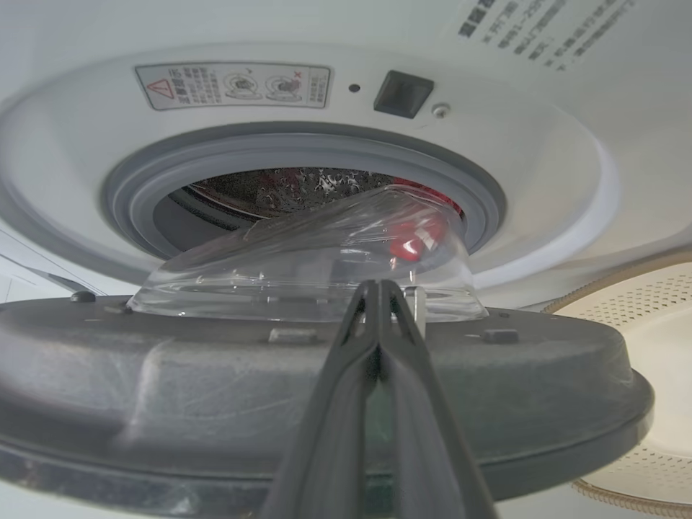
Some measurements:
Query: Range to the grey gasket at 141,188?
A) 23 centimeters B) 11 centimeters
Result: A) 23 centimeters
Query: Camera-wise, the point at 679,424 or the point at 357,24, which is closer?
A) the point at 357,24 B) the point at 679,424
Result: A) the point at 357,24
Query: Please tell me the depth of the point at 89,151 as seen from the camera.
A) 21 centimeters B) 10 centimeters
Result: A) 21 centimeters
